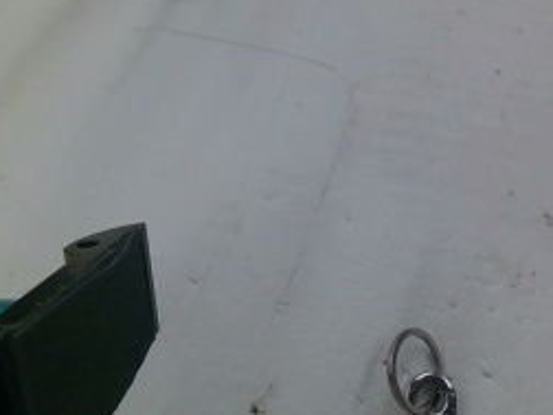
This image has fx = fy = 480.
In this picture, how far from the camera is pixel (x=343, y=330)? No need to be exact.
Pixel (x=343, y=330) sits about 0.19 metres away.
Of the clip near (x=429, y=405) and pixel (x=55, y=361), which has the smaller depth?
That would be pixel (x=55, y=361).
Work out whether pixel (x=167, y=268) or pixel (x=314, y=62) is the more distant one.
Pixel (x=314, y=62) is the farther one.
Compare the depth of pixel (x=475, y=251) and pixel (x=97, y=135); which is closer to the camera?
Pixel (x=475, y=251) is closest.
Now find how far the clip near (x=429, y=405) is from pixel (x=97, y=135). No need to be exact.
0.20 metres
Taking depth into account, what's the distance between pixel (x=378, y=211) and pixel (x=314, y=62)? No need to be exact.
0.09 metres or so.
